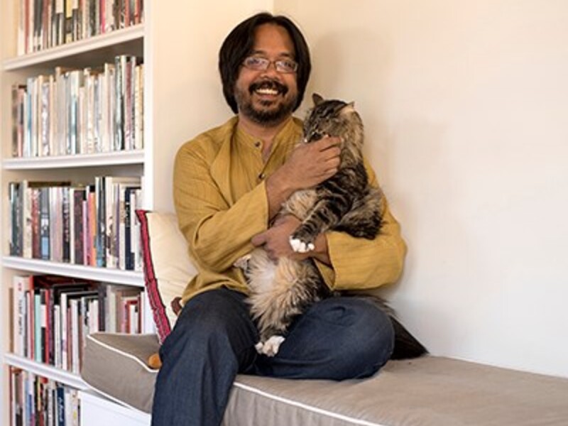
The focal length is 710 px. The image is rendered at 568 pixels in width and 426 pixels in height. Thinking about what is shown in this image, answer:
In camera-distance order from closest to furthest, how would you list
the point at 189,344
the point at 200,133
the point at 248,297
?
the point at 189,344
the point at 248,297
the point at 200,133

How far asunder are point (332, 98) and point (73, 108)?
0.91 metres

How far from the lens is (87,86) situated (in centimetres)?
239

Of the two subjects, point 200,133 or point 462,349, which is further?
point 200,133

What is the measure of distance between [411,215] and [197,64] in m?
0.83

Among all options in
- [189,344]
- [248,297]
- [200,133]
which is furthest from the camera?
[200,133]

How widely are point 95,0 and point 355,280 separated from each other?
52.6 inches

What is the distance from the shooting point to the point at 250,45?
2055 millimetres

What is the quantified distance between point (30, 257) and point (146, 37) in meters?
1.01

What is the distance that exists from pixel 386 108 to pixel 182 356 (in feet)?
3.14

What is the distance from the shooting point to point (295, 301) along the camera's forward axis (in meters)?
1.72

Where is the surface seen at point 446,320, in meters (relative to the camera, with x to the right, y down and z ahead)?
(0.43, 0.29, 1.91)

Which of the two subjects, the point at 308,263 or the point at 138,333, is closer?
the point at 308,263

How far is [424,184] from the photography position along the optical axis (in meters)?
1.96

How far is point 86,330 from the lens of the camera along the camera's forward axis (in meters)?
2.44

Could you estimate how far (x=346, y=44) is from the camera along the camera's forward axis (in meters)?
2.18

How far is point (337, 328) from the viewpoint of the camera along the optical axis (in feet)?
5.30

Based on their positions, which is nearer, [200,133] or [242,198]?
[242,198]

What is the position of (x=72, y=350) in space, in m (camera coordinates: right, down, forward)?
(-0.74, 0.48, 2.48)

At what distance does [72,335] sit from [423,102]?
4.69 ft

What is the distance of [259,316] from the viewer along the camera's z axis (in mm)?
1742

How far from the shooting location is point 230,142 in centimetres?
203

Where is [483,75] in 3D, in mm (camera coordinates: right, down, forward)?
(507, -349, 1812)
